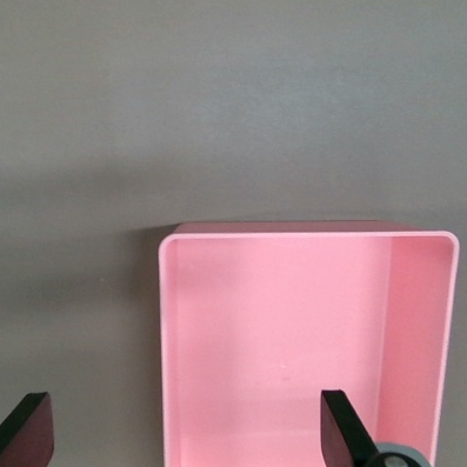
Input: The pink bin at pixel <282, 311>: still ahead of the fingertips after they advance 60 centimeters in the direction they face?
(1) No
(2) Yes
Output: 1
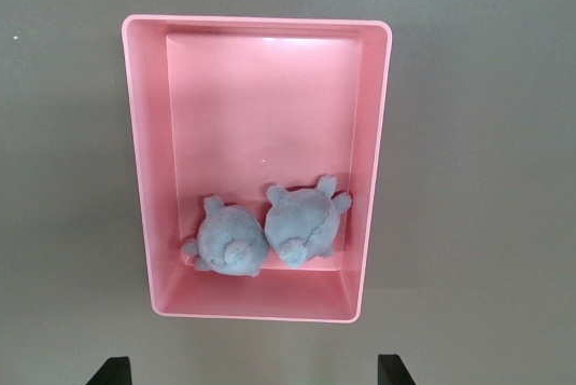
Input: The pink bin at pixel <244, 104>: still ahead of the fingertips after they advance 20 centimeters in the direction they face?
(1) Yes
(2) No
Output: 1
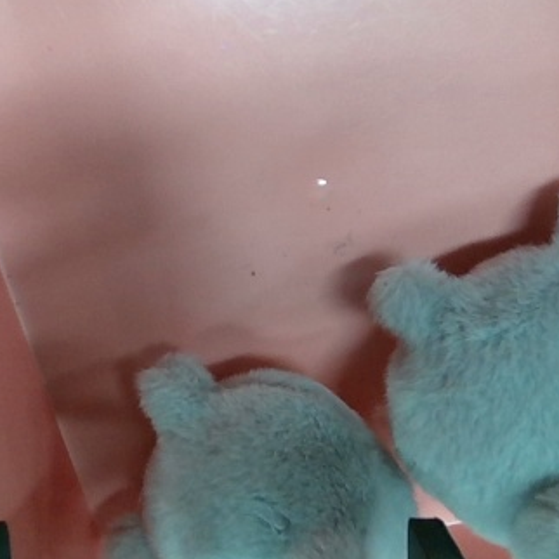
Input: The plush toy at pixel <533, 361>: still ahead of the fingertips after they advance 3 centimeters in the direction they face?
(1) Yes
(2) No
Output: 2
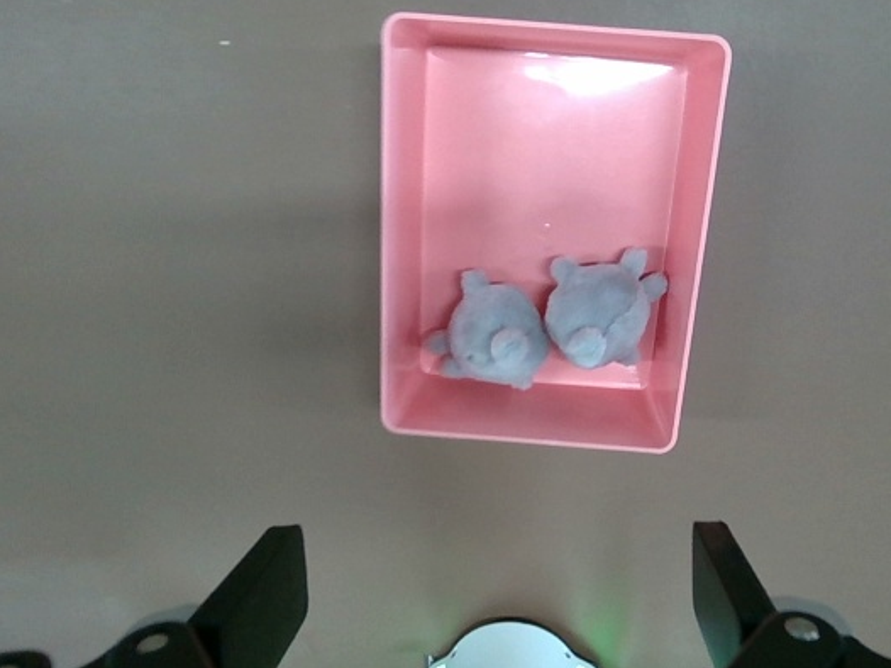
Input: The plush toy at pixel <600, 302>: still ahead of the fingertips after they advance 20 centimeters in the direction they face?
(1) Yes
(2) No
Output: 1
